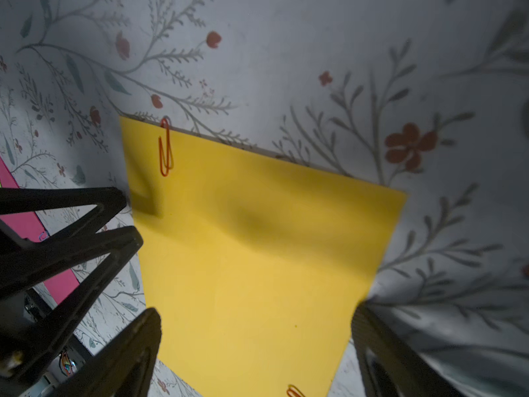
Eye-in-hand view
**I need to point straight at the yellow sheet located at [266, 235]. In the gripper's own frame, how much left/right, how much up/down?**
Right 0.2 cm; up 2.5 cm

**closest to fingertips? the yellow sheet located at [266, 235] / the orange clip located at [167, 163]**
The yellow sheet

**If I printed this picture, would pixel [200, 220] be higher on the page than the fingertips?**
Yes

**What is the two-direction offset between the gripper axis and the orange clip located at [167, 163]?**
Left 5.2 cm; up 4.8 cm

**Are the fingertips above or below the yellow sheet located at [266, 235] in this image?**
Below

